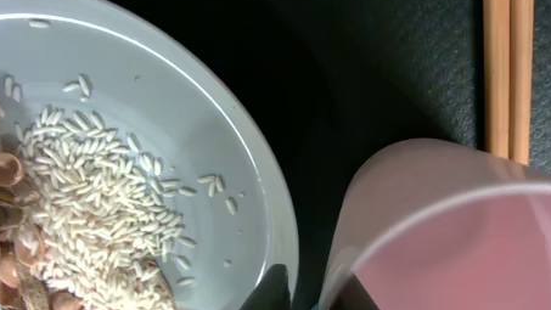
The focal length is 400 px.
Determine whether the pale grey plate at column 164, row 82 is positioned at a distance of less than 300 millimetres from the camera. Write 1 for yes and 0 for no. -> 1
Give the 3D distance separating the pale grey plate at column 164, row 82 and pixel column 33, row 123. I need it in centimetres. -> ~5.2 centimetres
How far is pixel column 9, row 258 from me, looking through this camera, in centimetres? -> ~16.1 centimetres
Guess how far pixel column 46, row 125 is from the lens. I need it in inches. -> ~6.0 inches
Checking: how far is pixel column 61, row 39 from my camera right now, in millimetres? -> ~140 millimetres
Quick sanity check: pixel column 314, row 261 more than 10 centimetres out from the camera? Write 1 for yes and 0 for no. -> 1
